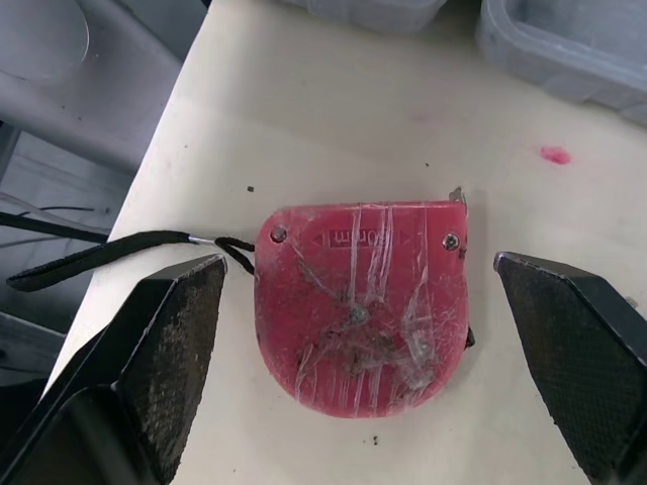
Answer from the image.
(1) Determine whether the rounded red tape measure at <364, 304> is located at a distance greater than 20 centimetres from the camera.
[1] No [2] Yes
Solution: 1
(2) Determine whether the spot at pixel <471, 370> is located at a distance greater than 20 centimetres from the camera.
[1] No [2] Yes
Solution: 1
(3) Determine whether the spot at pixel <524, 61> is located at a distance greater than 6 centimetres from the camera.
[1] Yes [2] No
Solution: 1
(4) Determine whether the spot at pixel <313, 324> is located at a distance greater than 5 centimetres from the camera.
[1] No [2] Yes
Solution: 2
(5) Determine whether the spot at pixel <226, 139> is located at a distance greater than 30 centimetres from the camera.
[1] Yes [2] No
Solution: 2
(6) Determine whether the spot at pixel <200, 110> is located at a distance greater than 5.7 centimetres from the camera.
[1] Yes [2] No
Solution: 1
